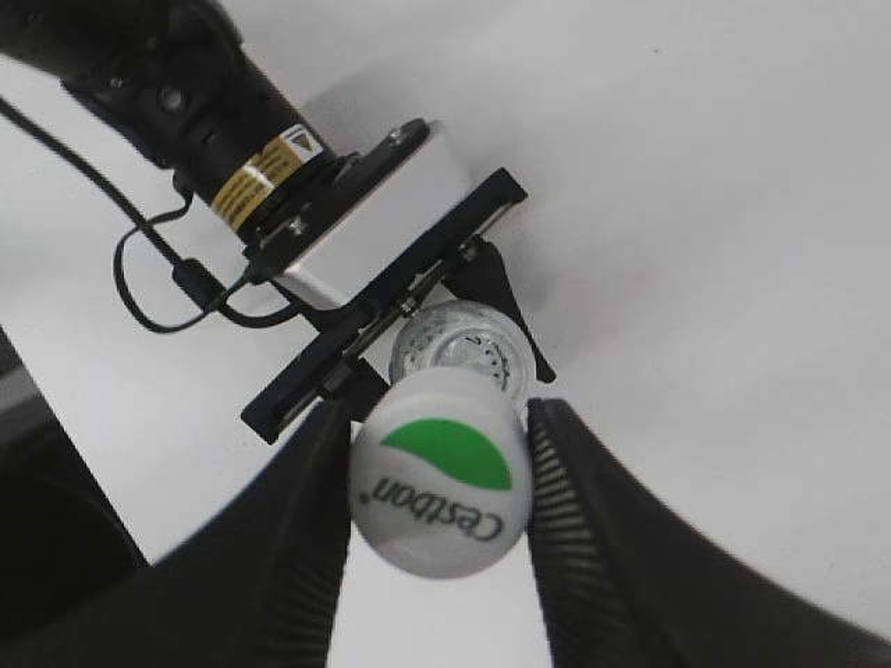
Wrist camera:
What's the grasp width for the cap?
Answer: about 1.1 inches
